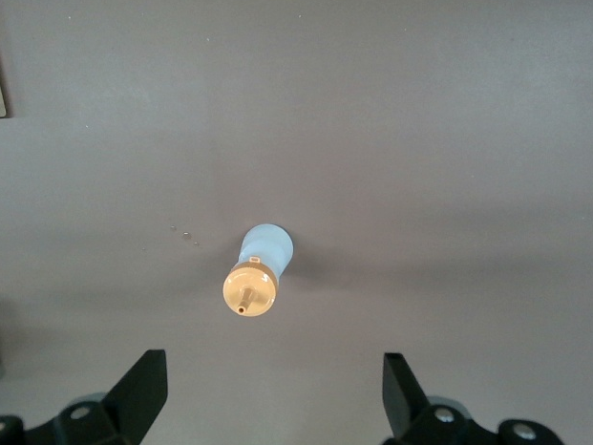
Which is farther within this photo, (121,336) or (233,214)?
(121,336)

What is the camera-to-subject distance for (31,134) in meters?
0.500

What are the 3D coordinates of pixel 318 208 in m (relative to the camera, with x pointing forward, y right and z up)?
(0.505, 0.030, 0.019)

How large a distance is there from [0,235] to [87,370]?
0.238 metres

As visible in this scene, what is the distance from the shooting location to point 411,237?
507 millimetres

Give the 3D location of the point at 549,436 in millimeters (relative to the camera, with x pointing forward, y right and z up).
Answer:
(93, 65, -55)

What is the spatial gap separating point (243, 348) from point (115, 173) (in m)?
0.310

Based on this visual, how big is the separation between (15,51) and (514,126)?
25.49 inches

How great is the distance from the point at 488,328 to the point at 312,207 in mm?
313

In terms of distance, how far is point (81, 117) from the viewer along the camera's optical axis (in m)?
0.493

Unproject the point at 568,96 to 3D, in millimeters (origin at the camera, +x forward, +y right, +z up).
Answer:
(460, 344, 159)

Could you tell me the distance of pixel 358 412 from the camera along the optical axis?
0.571 metres

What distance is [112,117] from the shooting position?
491mm

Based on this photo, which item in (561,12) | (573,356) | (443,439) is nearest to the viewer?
(443,439)

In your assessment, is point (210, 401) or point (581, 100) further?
point (210, 401)

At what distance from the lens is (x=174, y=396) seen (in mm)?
579

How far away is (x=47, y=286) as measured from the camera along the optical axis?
548 mm

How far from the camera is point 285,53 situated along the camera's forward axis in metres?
0.464

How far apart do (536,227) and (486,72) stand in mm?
219

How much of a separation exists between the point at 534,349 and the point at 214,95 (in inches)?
22.85

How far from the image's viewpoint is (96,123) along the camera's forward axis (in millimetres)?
493

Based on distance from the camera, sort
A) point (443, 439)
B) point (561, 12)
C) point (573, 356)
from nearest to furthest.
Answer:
point (443, 439)
point (561, 12)
point (573, 356)

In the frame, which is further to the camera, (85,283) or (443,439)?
(85,283)
